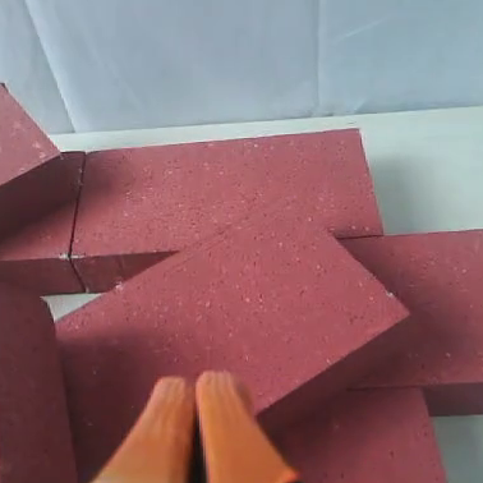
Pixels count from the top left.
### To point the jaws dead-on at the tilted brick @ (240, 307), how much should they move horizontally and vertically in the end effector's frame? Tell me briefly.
Move 2.7 centimeters to the right and 9.1 centimeters down.

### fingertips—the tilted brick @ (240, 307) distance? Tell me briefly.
It measures 26.4 centimeters.

